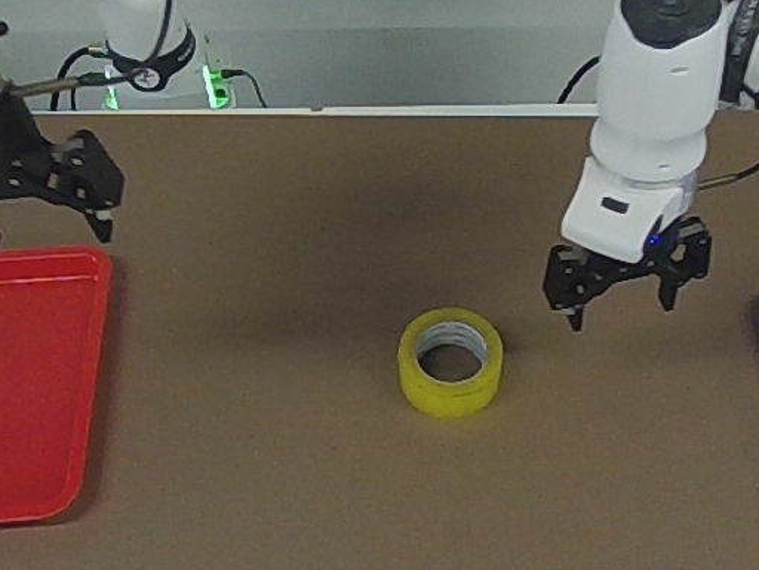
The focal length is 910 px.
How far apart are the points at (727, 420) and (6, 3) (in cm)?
159.9
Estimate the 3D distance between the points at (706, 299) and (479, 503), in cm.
37.6
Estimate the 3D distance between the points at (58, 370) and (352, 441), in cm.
33.4
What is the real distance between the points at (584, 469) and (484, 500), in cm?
11.2
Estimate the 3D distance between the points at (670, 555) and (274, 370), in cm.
45.7
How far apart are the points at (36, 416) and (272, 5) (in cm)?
113.4
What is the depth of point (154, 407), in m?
0.976
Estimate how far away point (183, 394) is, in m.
0.987
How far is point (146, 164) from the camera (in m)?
1.183
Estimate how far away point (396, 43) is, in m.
1.937
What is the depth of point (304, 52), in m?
1.940
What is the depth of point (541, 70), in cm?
200.7
